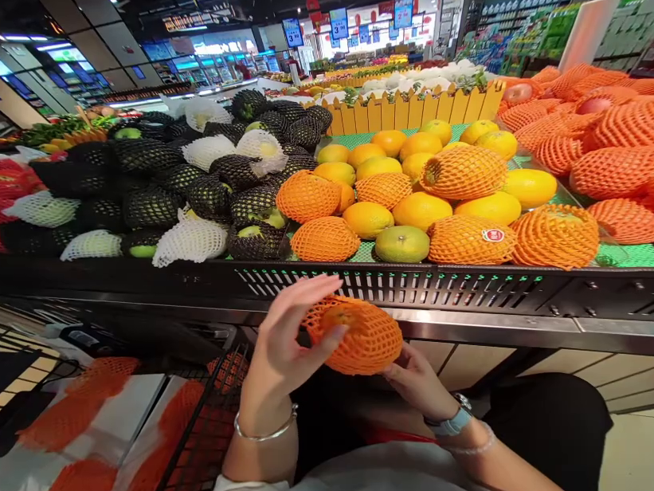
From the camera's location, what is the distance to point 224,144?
503 mm

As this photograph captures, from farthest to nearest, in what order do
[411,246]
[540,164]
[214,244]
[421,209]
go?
[540,164]
[214,244]
[421,209]
[411,246]

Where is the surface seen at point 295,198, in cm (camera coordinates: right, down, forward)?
(-4.2, -8.6, 35.1)

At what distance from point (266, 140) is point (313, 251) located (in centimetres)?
33.2

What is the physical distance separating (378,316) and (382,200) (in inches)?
9.77

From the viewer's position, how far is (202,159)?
475mm

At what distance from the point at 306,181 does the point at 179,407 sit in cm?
70.8

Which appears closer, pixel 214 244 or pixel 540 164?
pixel 214 244

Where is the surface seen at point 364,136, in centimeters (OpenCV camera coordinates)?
(9.0, -34.0, 58.9)

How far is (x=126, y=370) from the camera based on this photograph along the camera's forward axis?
0.60 m

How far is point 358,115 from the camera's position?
70.5 centimetres

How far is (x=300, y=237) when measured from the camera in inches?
14.29

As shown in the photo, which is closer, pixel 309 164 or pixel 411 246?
pixel 411 246

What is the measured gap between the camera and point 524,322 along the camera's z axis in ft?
1.24

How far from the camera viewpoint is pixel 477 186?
312 millimetres

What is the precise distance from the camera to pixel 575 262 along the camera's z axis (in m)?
0.28

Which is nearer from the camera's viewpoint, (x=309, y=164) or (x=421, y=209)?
(x=421, y=209)

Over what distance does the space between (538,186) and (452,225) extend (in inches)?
7.26

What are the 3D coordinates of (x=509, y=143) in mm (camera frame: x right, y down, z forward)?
(342, -254, 455)

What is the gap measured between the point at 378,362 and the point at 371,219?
0.24 m

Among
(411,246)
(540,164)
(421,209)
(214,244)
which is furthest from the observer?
(540,164)

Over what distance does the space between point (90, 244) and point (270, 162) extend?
35.8 cm

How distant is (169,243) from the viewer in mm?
382
